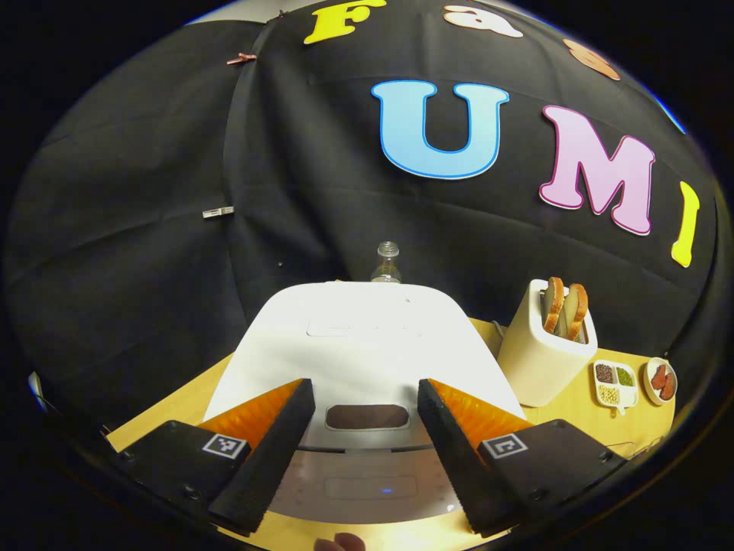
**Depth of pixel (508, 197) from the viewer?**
45.8 cm

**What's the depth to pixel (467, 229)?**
53.4 cm

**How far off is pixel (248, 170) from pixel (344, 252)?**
44.9 cm

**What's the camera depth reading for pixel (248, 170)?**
65.8 cm

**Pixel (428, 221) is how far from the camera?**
56.2 cm

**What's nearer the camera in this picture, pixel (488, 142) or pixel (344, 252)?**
pixel (488, 142)

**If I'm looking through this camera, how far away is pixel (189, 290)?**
66.4 cm

